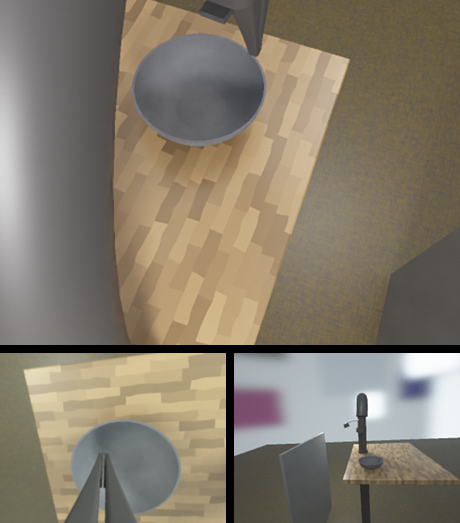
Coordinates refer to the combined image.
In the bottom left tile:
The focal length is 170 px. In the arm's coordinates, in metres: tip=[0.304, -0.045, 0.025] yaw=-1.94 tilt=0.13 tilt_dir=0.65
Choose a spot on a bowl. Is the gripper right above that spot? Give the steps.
Bowl: pixel (132, 461)
Going straight down, the gripper lands at: (111, 426)
Gap right in the image ≈ 0.039 m
Gap up in the image ≈ -0.070 m
Image right, in the arm's axes = (cos(yaw), sin(yaw)) = (cos(-1.94), sin(-1.94)) = (-0.361, -0.933)
Image up, in the arm's axes = (-sin(yaw), cos(yaw)) = (0.933, -0.361)
Move = gap right × image right + gap up × image up = 0.039 × (-0.361, -0.933) + (-0.070) × (0.933, -0.361) = (-0.079, -0.011) m
Goal = tip + move = (0.304, -0.045) + (-0.079, -0.011) = (0.225, -0.056) m
Length of the move = √((-0.079)² + (-0.011)²) = 0.080 m
Lined up (within 0.02 m)? 0.080 ≥ 0.02, so no
